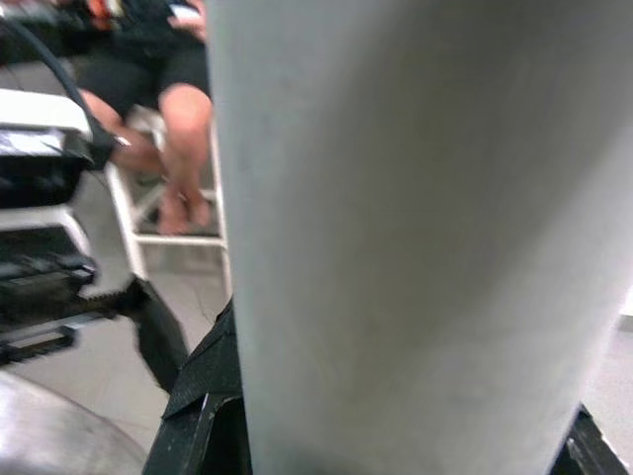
deeper of the leg at (396, 237) and the spot at pixel (76, 126): the spot at pixel (76, 126)
extra depth of the spot at pixel (183, 105) over the spot at pixel (296, 153): 35.7 inches
farther from lens, the spot at pixel (175, 132) or the spot at pixel (498, 426): the spot at pixel (175, 132)
the spot at pixel (464, 19) depth from viewpoint: 1.5 inches
the spot at pixel (390, 302) depth: 1.9 inches
